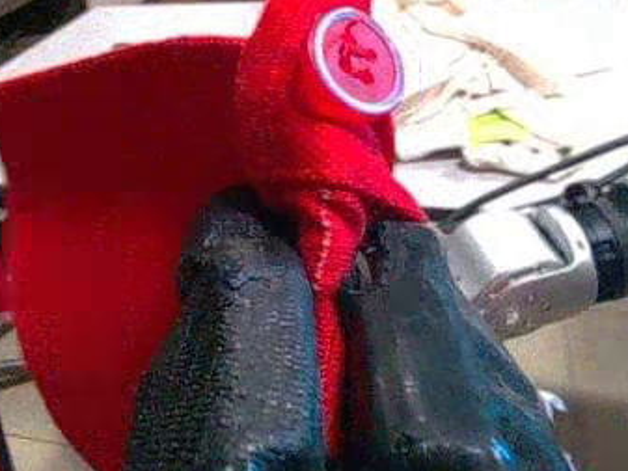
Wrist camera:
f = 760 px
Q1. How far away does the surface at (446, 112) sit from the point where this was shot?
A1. 0.767 m

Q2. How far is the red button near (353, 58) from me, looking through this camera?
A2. 0.078 m

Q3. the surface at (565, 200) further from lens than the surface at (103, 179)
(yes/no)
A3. Yes

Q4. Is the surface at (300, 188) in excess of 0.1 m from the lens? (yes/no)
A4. No

